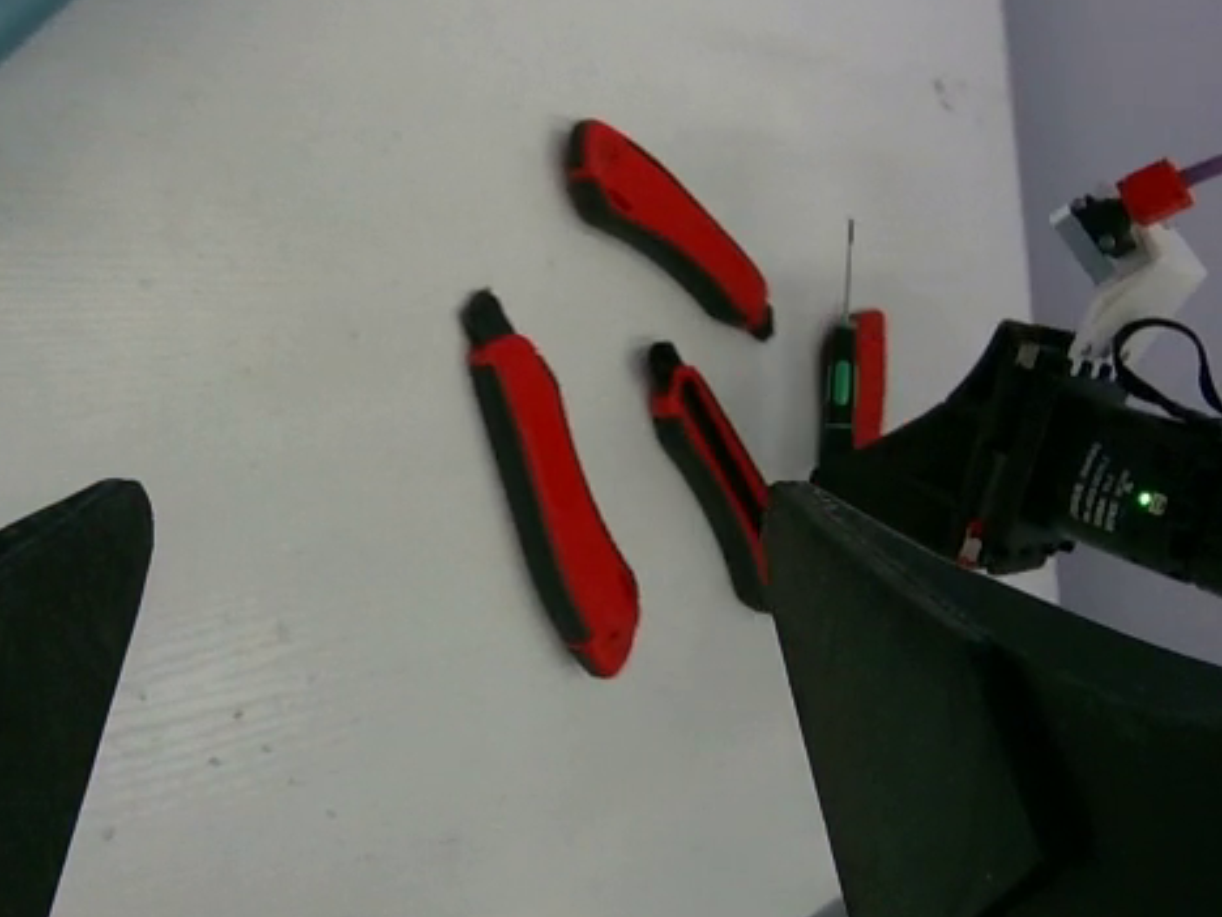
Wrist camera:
the handle at (622, 186) measured width: 0.034 metres
